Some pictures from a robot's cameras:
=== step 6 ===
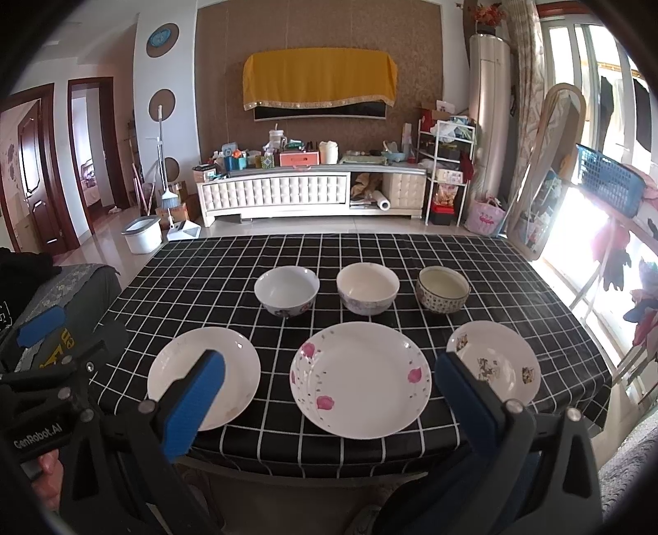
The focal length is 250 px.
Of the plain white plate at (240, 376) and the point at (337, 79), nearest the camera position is the plain white plate at (240, 376).
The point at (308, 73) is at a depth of 4.5ft.
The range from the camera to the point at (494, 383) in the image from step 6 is 1.0ft.
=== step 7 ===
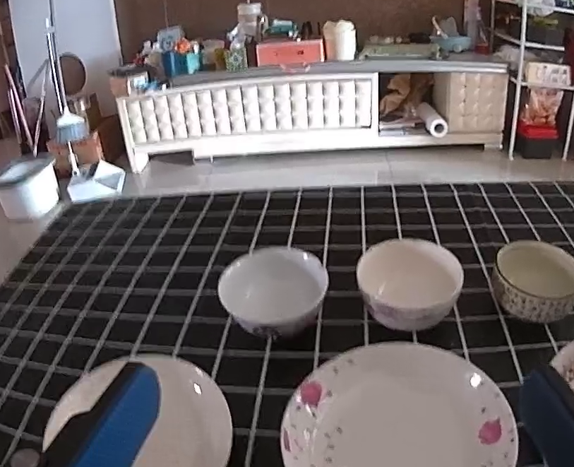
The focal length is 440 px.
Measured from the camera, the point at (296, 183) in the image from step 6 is 5.4ft away.
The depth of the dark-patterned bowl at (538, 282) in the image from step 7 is 1.3ft.
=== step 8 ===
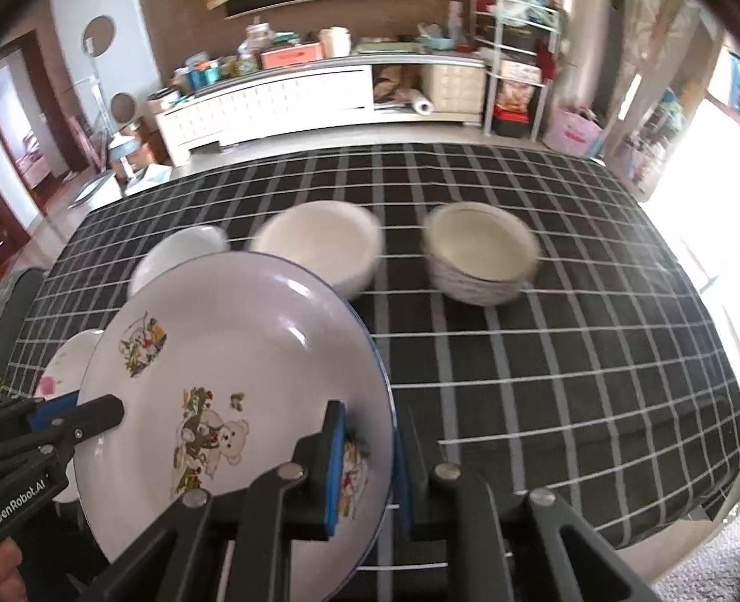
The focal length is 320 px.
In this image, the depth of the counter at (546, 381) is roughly 0.8ft.
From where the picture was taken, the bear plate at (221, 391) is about 0.5ft away.
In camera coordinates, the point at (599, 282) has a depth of 1.0ft.
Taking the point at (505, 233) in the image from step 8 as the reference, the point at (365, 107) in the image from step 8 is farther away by 3.6ft.
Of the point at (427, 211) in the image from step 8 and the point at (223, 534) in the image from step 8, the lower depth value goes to the point at (223, 534) in the image from step 8.
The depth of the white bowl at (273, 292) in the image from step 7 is 1.5ft.
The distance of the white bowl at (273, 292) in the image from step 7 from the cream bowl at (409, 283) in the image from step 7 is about 0.5ft.
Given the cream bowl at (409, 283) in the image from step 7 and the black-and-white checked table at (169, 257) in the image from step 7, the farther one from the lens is the black-and-white checked table.
